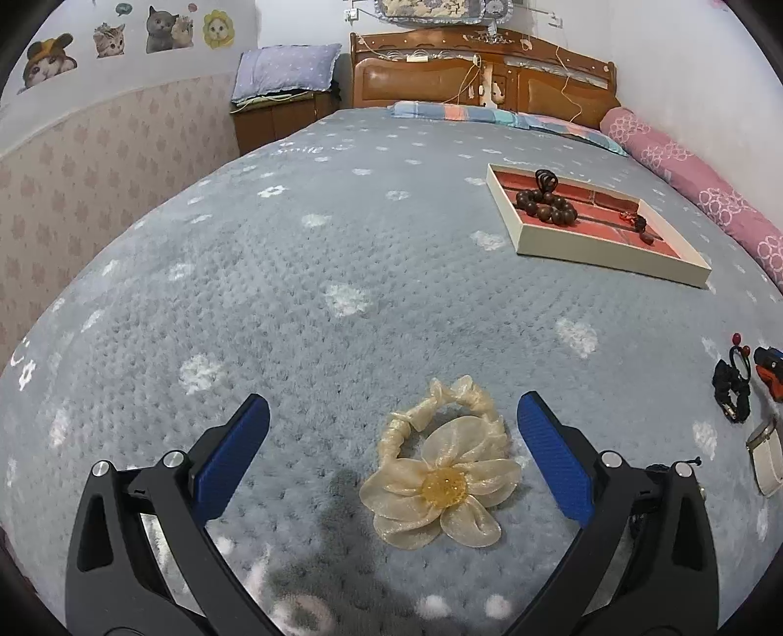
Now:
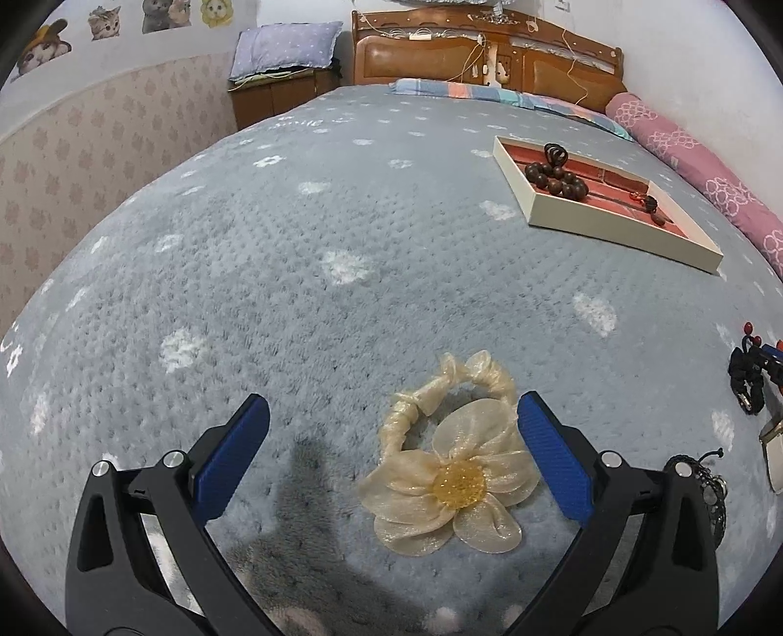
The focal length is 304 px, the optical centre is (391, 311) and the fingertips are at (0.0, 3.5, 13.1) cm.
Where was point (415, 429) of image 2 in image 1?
[408, 443]
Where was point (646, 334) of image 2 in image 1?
[627, 354]
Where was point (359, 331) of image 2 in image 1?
[360, 359]
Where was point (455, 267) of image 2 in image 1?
[446, 298]
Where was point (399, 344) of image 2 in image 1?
[395, 370]
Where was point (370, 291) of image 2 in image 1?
[369, 323]
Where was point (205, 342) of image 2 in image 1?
[222, 367]
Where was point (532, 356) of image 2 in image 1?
[514, 378]
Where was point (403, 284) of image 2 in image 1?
[399, 316]
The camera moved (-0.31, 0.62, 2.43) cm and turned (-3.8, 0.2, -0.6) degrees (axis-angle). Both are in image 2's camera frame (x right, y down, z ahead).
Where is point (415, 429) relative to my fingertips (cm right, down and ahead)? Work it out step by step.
In image 1: (408, 443)
Lens distortion: small
Without the rotation = (408, 443) rotated by (3.8, -0.2, 0.6) degrees = (405, 420)
Parallax in x = 405 − 415 = -10 px
Pixels from centre = 405 − 391 = 14 px
Depth = (focal length × move right − pixels from centre × move ahead) / parallax = (304 × (-0.31) − 14 × 2.43) / (-10) = (-94.24 − 34.02) / (-10) = -128.26 / (-10) = 12.8 cm
Right of the camera ≈ 1.1 cm
Down from the camera ≈ 5.3 cm
Offset = (right, down, depth) − fingertips = (1.1, 5.3, 12.8) − (0.0, 3.5, 13.1) = (1.1, 1.8, -0.3) cm
Between the fingers? maybe
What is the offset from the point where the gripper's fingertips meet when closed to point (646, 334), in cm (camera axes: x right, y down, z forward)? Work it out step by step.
In image 1: (627, 354)
Lens distortion: too large to triangulate
Estimated depth ≈ 17.1 cm
Right of the camera ≈ 19.6 cm
Down from the camera ≈ 1.8 cm
Offset = (right, down, depth) − fingertips = (19.6, 1.8, 17.1) − (0.0, 3.5, 13.1) = (19.6, -1.7, 4.0) cm
Between the fingers? no
